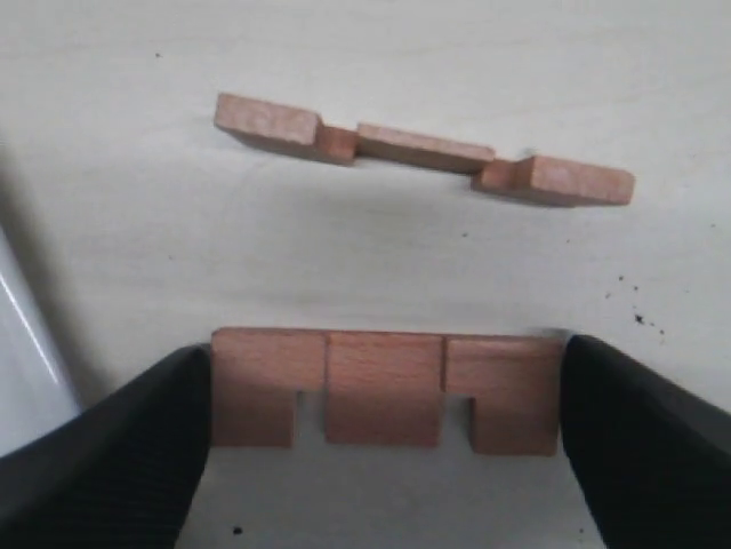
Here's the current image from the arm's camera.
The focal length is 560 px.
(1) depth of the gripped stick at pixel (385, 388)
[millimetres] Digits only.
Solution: 119
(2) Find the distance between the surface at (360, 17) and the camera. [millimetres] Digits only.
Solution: 123
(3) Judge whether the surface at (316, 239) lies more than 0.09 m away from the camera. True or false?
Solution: True.
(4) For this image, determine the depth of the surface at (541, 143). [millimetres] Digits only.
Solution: 125
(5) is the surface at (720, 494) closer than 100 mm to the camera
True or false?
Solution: True.
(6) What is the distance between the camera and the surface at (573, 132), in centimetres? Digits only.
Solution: 12.5
